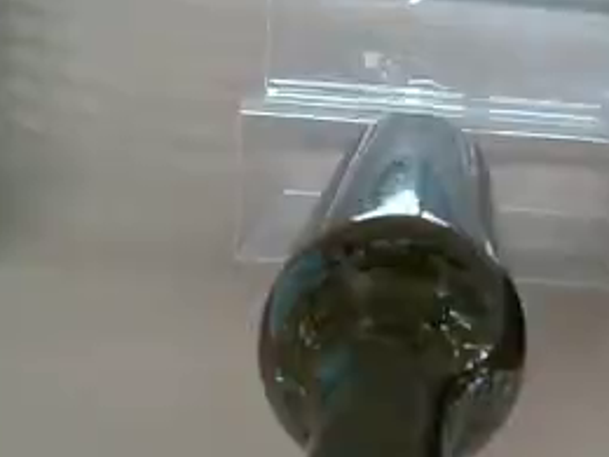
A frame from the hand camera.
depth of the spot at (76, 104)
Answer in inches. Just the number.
23.6

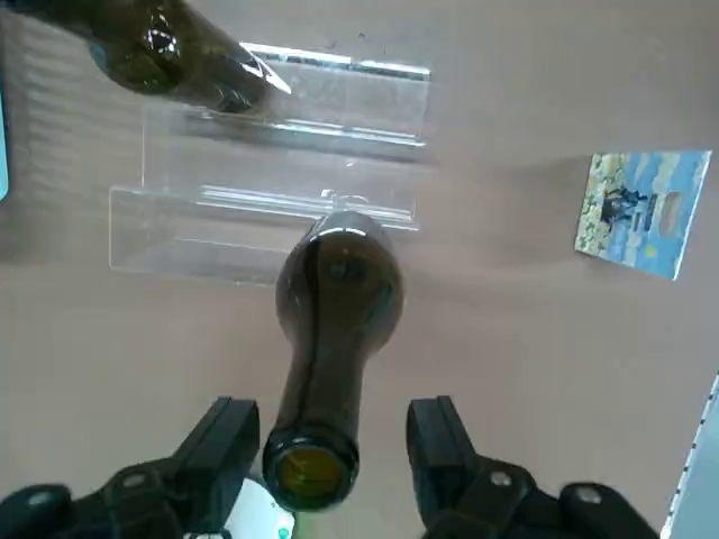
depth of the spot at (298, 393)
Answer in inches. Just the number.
5.9

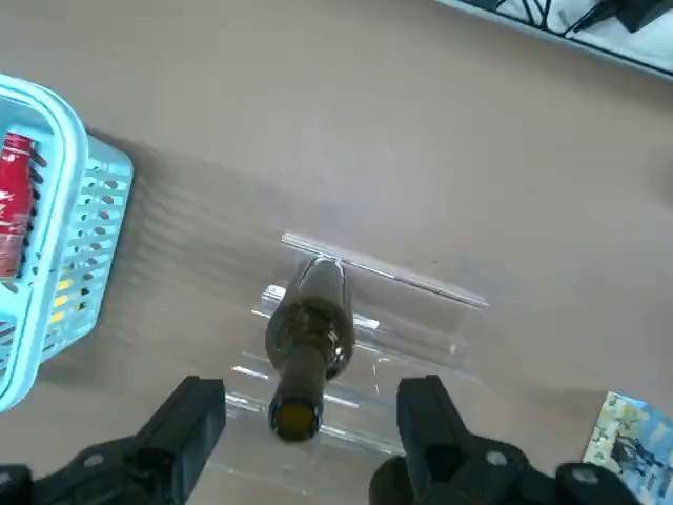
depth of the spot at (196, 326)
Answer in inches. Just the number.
21.8

